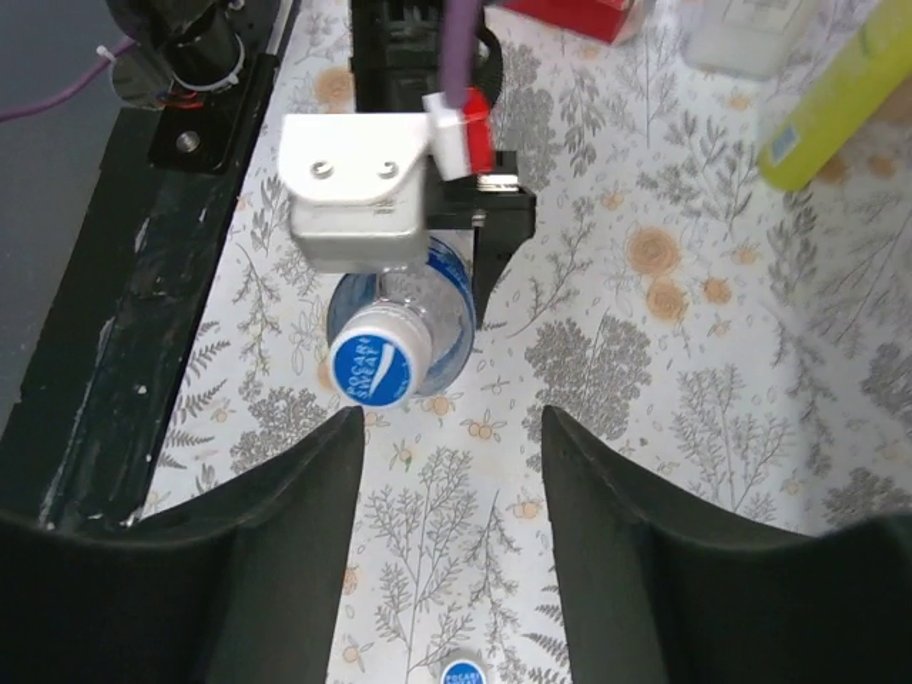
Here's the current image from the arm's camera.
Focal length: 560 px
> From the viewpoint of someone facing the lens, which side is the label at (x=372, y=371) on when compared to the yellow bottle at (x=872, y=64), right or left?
right
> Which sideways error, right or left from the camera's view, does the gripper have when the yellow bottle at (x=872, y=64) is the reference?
left
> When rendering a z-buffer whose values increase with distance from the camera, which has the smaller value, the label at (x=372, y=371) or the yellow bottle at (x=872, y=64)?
the label
